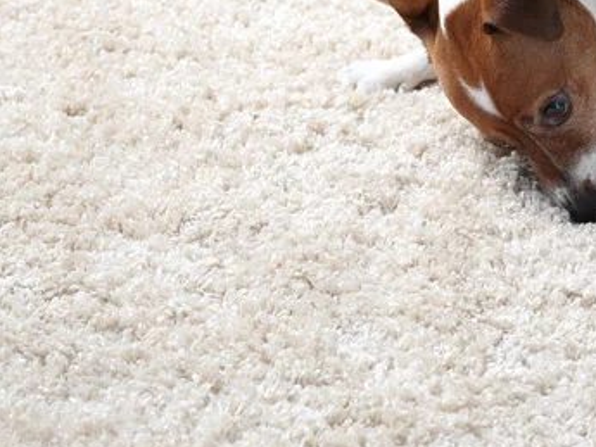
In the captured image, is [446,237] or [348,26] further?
[348,26]

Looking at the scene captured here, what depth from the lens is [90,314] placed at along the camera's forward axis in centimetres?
204

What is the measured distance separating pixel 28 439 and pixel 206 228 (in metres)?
0.56

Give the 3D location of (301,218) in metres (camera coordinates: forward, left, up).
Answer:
(2.22, -0.01, 0.01)

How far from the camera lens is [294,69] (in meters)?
2.57

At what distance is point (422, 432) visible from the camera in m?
1.80

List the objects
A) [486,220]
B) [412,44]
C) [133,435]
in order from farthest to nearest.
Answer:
[412,44], [486,220], [133,435]

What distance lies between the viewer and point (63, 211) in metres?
2.23

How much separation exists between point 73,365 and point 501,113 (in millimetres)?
879

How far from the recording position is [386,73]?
98.2 inches

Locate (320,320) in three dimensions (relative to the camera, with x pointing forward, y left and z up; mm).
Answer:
(2009, -39, -167)

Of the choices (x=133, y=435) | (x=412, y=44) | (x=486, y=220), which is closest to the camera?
(x=133, y=435)

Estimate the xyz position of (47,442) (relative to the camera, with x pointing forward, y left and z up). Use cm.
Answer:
(182, 39, -34)

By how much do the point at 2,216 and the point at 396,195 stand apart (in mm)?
757

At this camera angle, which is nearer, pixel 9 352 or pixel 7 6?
pixel 9 352

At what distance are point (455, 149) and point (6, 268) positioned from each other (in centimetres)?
90

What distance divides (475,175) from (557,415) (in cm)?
60

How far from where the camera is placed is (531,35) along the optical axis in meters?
1.99

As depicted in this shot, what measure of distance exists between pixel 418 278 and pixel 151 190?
1.88 ft

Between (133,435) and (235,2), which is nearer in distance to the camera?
(133,435)

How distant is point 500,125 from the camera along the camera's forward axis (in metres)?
2.15

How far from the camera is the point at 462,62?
2.09 m

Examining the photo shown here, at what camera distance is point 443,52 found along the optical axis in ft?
7.04
